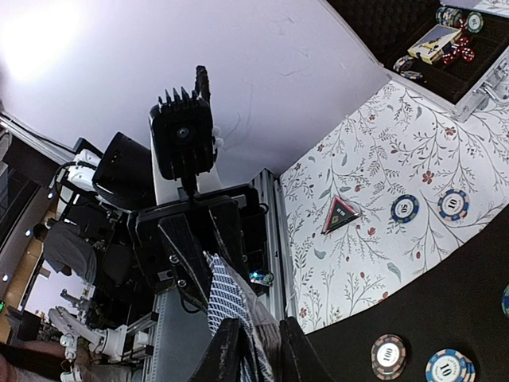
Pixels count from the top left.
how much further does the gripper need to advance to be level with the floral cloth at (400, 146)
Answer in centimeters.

The gripper's remaining advance to be level with the floral cloth at (400, 146) is 28.9 cm.

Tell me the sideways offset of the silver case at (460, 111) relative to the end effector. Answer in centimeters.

The off-center distance of the silver case at (460, 111) from the gripper centerline is 26.2 cm right.

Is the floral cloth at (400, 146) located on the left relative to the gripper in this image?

No.

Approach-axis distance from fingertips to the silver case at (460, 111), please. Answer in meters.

Looking down the gripper's axis, the fingertips are behind the silver case at (460, 111) by 0.224 m.

